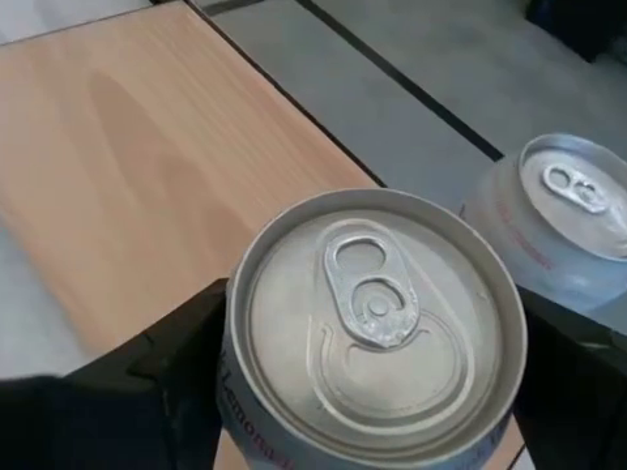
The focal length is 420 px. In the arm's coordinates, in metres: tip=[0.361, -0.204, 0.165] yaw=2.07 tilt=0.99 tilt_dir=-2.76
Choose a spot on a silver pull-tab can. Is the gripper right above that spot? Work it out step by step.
Silver pull-tab can: pixel (372, 328)
Where the gripper would land: (364, 305)
Error right in the image ≈ -0.005 m
Error up in the image ≈ -0.017 m
Image right, in the arm's axes = (cos(yaw), sin(yaw)) = (cos(2.07), sin(2.07)) = (-0.479, 0.878)
Image up, in the arm's axes = (-sin(yaw), cos(yaw)) = (-0.878, -0.479)
Move = error right × image right + error up × image up = -0.005 × (-0.479, 0.878) + (-0.017) × (-0.878, -0.479) = (0.017, 0.004) m
Goal = tip + move = (0.361, -0.204) + (0.017, 0.004) = (0.378, -0.200) m
Length of the move = √(0.017² + 0.004²) = 0.017 m
Lined up (within 0.02 m)? 0.017 < 0.02, so yes
